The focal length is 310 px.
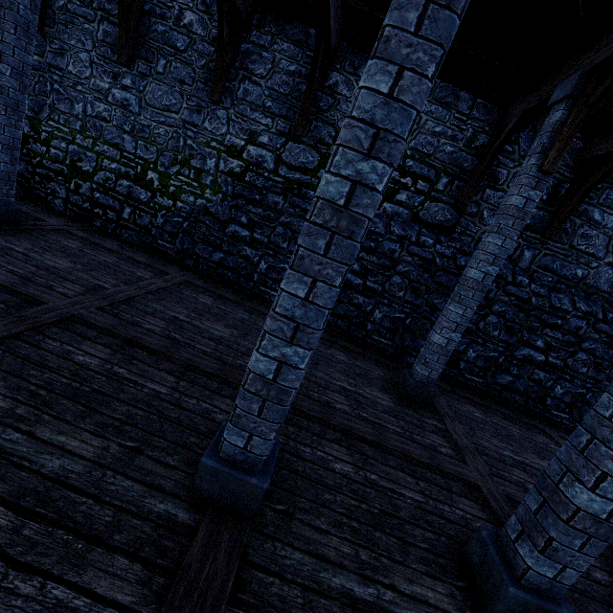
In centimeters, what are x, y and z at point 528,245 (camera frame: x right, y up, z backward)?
(510, 140, -704)

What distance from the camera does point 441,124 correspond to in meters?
6.77

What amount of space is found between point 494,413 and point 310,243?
679 cm

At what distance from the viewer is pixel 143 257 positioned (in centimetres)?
732

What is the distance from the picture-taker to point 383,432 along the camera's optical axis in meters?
4.17

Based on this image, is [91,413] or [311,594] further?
[91,413]

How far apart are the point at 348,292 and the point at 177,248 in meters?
4.49

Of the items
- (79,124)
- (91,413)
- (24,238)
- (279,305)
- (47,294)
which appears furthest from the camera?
(79,124)

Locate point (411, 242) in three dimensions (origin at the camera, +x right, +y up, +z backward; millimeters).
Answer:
(2418, 1468, -7066)

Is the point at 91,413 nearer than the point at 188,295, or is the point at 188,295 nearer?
the point at 91,413

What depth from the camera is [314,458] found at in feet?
10.7

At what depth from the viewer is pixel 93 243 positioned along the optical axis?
6.86m

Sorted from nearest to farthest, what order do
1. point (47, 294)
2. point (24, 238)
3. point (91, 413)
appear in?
point (91, 413) → point (47, 294) → point (24, 238)

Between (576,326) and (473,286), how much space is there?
405cm

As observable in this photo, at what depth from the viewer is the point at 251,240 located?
766 centimetres

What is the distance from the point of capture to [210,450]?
7.67 feet

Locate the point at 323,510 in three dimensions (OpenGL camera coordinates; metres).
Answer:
(0.15, -1.80, -2.69)

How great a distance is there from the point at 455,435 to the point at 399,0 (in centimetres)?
528

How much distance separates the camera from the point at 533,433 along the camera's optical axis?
6410mm

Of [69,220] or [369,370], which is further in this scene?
[69,220]

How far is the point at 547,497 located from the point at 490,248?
363 centimetres

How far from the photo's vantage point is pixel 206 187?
7.61 metres

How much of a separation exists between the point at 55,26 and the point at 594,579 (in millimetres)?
13471
